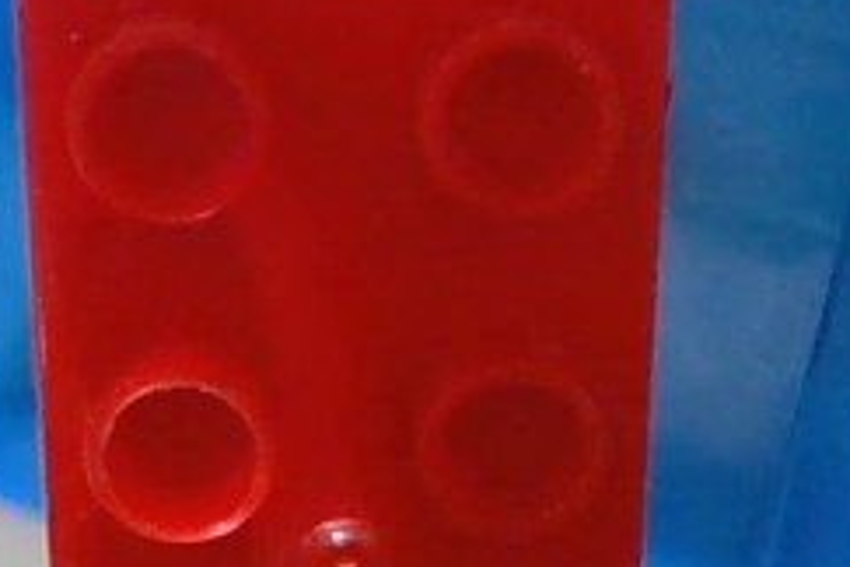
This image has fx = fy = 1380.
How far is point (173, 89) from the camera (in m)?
0.066
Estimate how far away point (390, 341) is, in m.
0.069
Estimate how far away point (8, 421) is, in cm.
22.1
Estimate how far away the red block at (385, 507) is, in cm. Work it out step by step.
True size ≈ 3.1 cm
Opposite edges: (50, 507), (641, 507)
Apparent size = 641 − 50 = 591 px
Depth = focal length × true size ÷ apparent size = 1380 × 3.1 ÷ 591 = 7.2 cm
